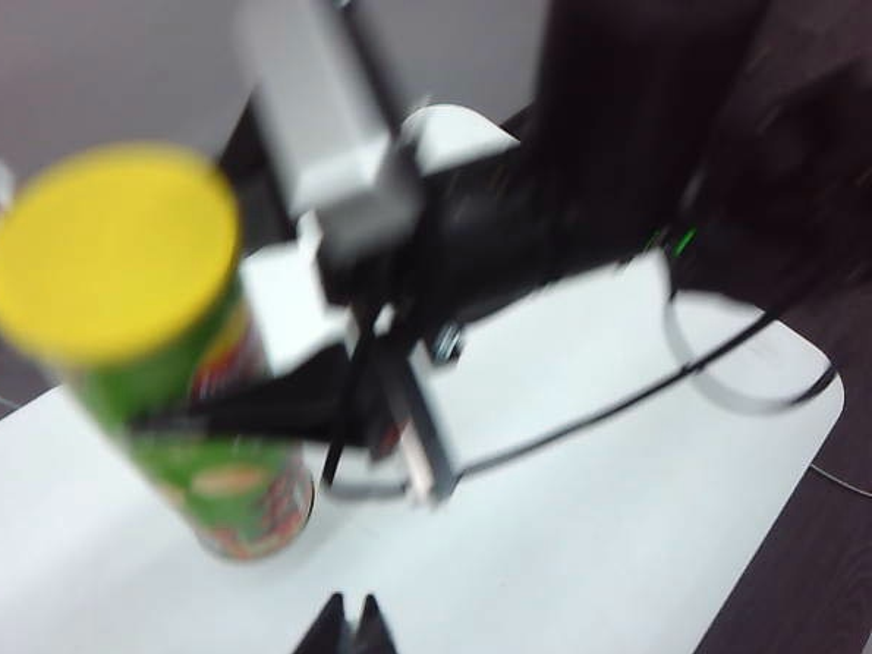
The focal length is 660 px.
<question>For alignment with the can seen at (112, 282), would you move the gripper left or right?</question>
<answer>I'd say left.</answer>
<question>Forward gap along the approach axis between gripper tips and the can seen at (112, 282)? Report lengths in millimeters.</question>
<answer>About 110 millimeters, forward only.</answer>
